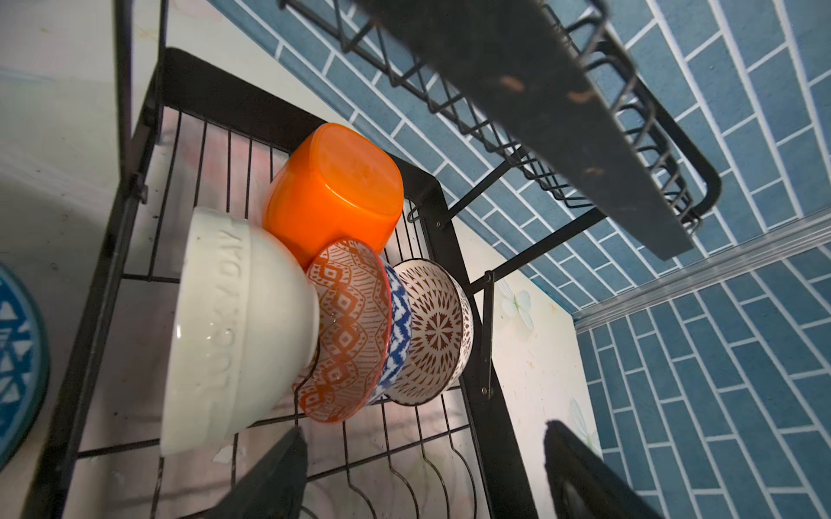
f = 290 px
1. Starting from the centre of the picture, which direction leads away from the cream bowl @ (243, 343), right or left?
right
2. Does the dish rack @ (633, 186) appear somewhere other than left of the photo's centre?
yes
